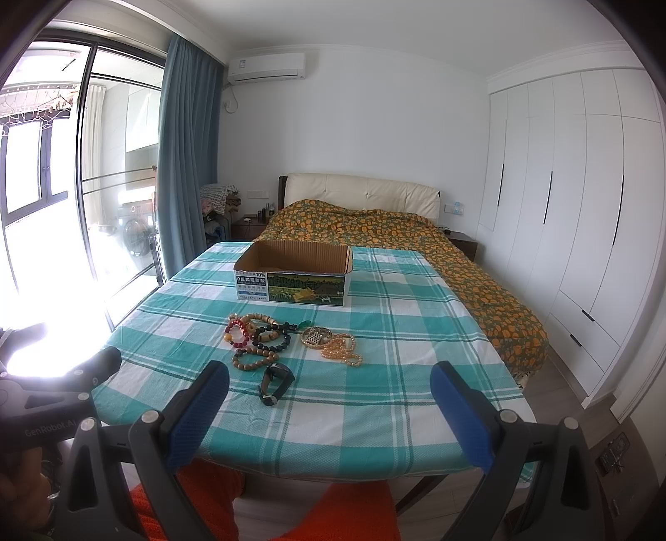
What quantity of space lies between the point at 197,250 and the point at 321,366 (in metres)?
2.038

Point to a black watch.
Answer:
(275, 380)

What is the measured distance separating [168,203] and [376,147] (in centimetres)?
210.8

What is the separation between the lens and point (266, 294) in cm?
61.7

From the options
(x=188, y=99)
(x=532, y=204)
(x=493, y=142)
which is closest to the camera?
(x=188, y=99)

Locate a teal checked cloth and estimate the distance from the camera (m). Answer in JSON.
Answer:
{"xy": [416, 375], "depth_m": 0.418}

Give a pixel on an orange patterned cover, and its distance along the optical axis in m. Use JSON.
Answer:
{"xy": [374, 226], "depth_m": 2.336}

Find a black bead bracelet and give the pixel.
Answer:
(272, 337)

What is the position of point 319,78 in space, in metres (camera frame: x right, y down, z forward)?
(-0.090, -2.257, 2.071)

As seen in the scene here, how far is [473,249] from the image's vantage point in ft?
8.253

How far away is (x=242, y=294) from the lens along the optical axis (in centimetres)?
62.2

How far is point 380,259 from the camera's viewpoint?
0.933 meters

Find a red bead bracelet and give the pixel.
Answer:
(237,331)

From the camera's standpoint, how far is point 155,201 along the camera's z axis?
175.4 centimetres

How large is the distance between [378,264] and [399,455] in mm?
679

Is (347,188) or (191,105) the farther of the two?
(347,188)

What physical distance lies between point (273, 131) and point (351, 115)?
2.818 feet

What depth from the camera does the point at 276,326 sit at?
503mm

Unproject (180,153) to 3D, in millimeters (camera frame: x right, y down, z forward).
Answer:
(-1189, -1077, 1593)

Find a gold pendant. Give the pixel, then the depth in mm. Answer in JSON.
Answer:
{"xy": [316, 337], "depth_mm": 493}

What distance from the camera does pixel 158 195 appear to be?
157.9 centimetres

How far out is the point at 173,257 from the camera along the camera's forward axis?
6.039 ft

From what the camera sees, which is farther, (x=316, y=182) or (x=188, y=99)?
(x=316, y=182)
